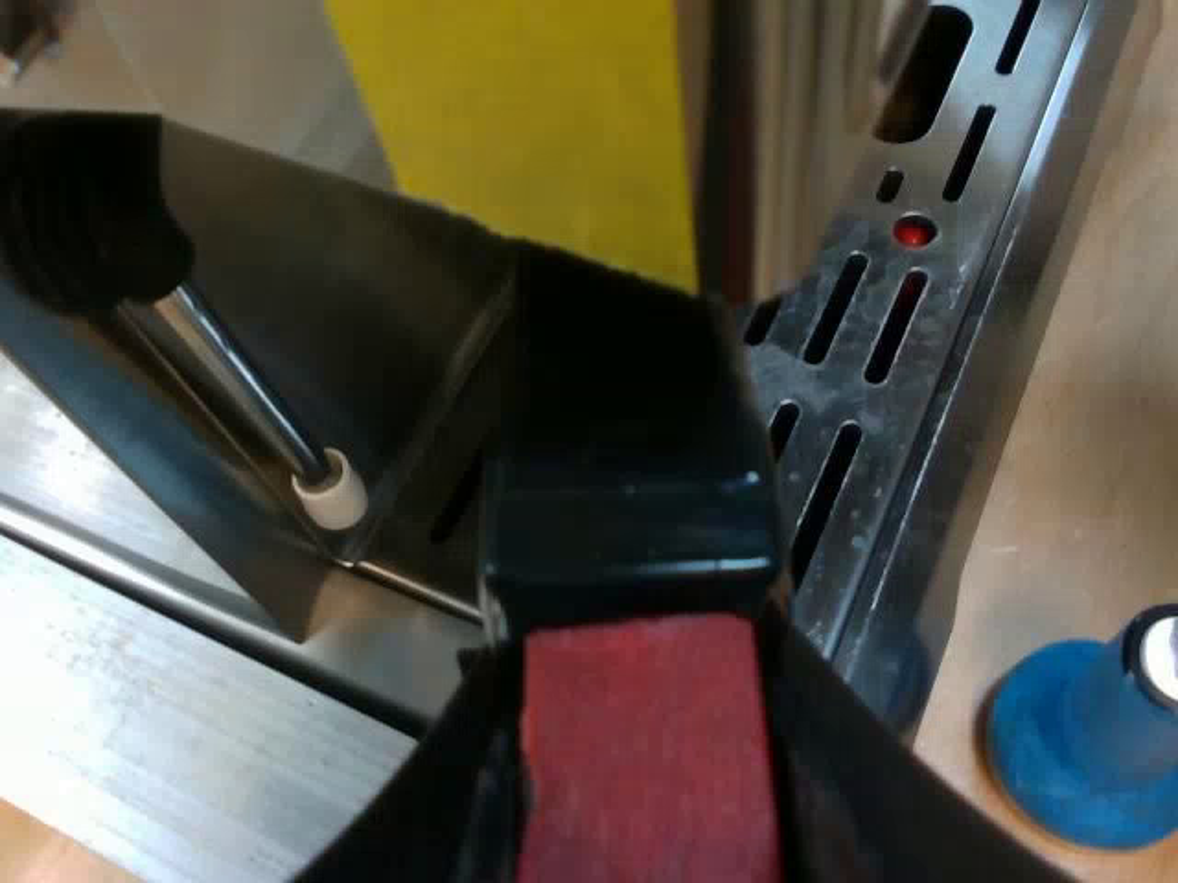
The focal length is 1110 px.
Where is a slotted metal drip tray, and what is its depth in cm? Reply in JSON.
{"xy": [884, 332], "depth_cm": 27.6}
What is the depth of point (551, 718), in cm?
9.6
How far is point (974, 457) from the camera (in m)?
0.26
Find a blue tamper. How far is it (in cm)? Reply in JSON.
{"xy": [1086, 727], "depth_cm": 24.7}
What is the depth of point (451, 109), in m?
0.08
